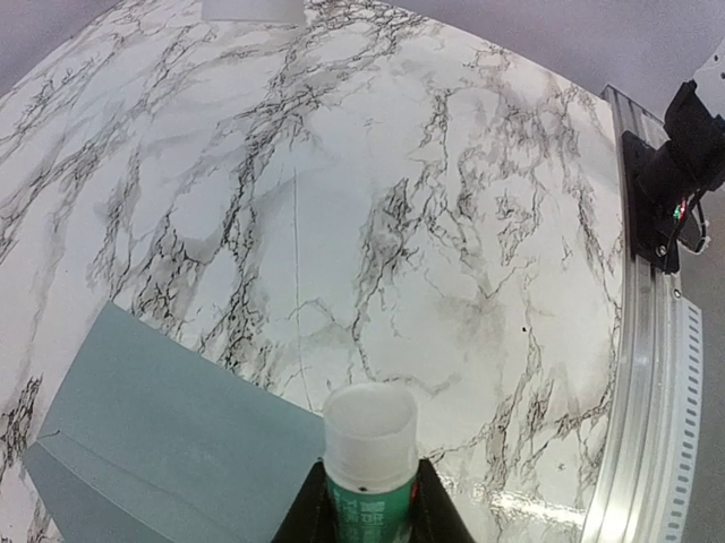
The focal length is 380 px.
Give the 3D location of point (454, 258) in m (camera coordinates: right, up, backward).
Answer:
(0.061, 0.015, -0.270)

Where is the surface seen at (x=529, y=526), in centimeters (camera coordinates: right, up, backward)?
(10.4, -16.0, -19.8)

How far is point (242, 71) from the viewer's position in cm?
32.3

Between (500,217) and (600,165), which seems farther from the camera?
(600,165)

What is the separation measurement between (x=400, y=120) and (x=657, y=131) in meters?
0.422

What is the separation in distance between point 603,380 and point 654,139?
15.49 inches

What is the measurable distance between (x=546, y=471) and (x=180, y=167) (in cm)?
34.6

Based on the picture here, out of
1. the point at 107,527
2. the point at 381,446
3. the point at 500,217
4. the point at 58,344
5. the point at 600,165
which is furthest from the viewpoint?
the point at 600,165

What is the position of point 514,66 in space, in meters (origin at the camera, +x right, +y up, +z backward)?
(0.181, 0.266, -0.404)

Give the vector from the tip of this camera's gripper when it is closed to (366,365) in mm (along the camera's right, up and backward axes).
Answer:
(-3, 1, -135)

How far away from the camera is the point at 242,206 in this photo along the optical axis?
260 millimetres

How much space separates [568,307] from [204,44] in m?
0.440

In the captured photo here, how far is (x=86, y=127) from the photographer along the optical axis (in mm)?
272

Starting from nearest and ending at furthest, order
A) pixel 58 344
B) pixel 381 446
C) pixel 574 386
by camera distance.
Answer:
pixel 381 446
pixel 58 344
pixel 574 386

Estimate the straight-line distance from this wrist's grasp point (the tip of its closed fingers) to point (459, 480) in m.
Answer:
0.143

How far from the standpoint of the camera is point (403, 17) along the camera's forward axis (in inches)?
16.24

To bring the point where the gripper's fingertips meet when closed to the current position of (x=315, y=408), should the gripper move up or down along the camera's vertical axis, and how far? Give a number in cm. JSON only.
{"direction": "down", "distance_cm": 2.2}

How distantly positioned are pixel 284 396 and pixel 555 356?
7.38 inches

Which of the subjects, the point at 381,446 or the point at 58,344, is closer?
the point at 381,446

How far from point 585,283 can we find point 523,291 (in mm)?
65

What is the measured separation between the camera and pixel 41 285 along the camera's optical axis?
20.9cm

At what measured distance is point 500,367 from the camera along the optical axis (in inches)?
9.46

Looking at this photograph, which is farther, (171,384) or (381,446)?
(171,384)

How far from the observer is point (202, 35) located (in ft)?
1.134

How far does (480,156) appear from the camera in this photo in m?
0.318

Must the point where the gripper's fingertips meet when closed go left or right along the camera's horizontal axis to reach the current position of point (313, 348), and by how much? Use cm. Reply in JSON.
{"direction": "left", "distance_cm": 3.5}

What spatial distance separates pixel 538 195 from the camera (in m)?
0.312
